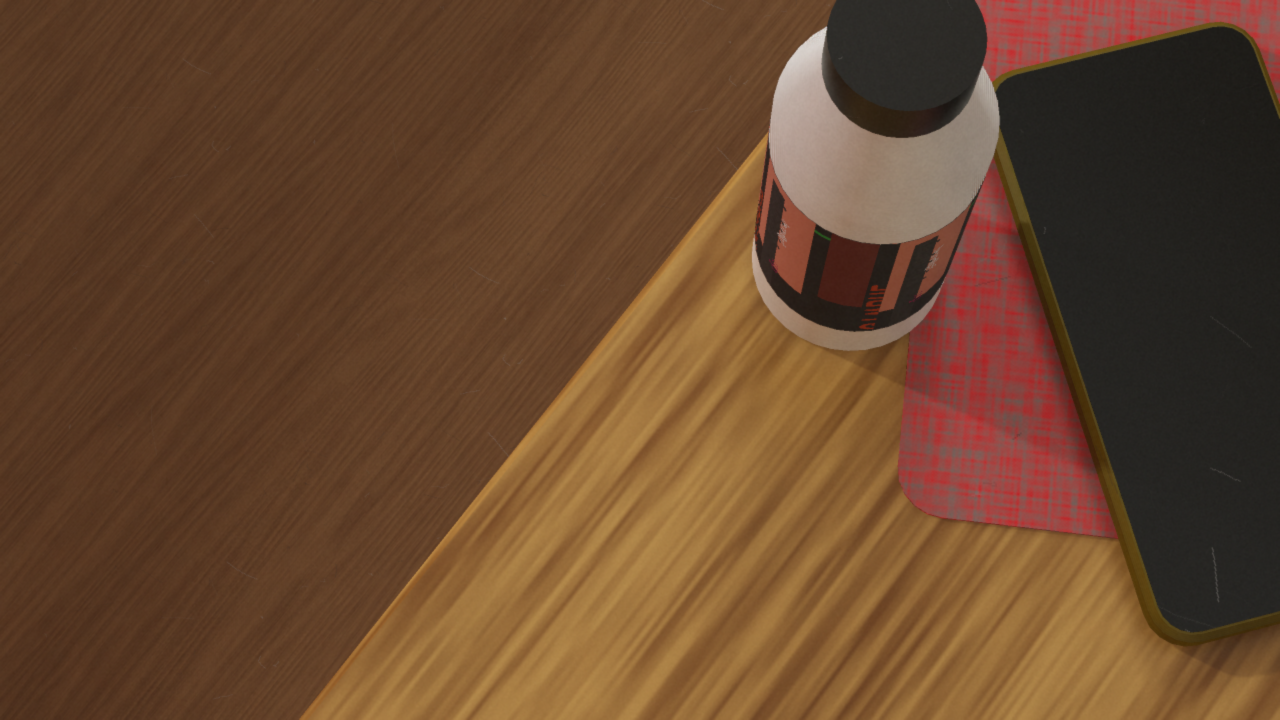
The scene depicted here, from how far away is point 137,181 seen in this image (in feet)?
4.15

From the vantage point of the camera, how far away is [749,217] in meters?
0.55

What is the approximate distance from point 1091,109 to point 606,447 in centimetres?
14.2

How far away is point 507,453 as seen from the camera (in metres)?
1.22

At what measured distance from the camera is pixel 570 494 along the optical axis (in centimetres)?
52.9

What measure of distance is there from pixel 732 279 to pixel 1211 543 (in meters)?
0.13

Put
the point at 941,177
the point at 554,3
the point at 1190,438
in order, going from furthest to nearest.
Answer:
the point at 554,3, the point at 1190,438, the point at 941,177

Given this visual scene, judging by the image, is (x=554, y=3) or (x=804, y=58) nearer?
(x=804, y=58)

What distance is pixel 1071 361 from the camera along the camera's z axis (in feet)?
1.74

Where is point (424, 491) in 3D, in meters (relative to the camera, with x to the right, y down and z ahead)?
(-0.114, 0.070, 1.214)

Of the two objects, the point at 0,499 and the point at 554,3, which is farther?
the point at 554,3

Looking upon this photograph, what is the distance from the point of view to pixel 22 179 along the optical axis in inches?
49.84

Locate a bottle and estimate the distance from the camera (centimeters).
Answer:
(873, 168), 44.5 centimeters

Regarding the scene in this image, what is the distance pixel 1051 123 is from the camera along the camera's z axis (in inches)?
21.52

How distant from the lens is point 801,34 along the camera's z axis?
1292mm

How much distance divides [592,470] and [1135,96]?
6.23 inches

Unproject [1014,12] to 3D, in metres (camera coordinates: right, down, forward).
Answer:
(0.092, -0.086, 0.564)

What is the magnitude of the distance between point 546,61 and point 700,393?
0.77 metres
